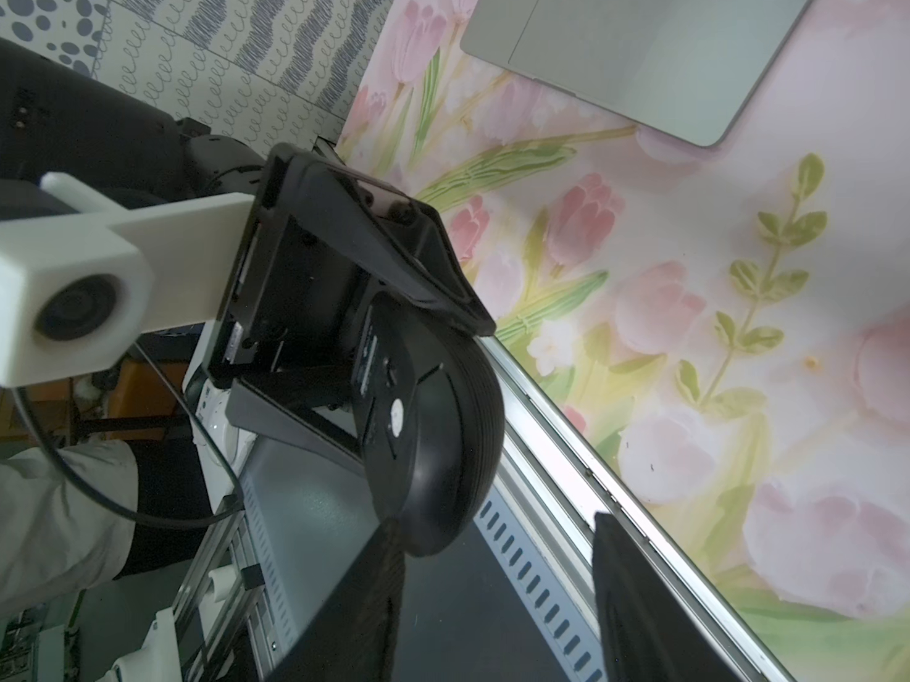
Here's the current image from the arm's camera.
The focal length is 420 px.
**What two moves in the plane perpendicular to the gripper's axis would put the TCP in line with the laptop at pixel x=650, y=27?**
116 millimetres right, then 122 millimetres up

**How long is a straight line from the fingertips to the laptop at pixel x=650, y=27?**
351 millimetres

